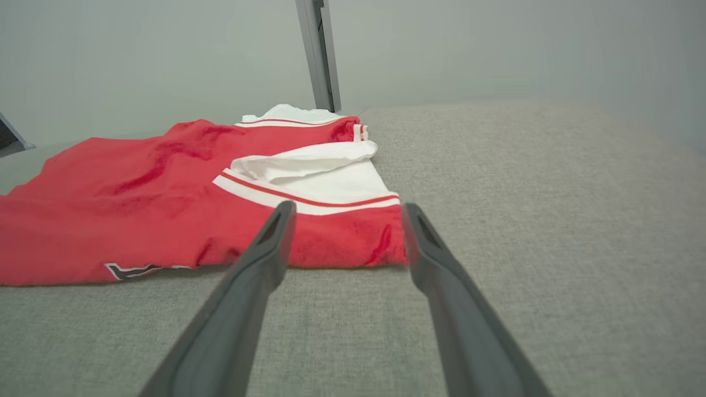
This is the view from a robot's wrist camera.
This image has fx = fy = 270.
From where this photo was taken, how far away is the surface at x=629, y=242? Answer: 0.168 meters
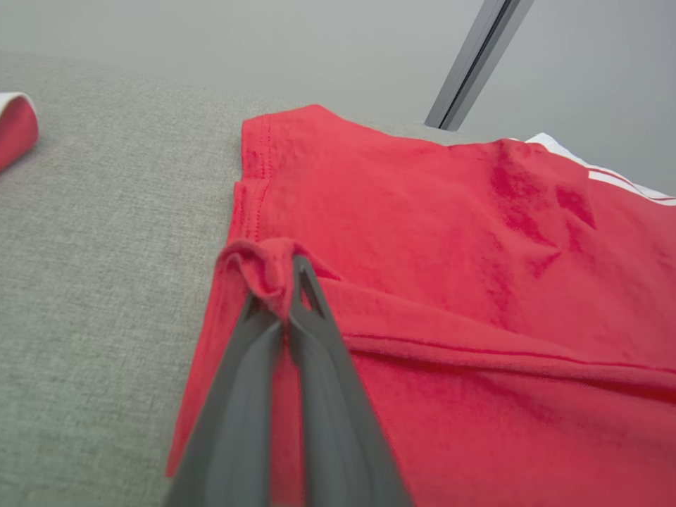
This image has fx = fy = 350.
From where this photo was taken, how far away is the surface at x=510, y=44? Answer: 0.552 meters
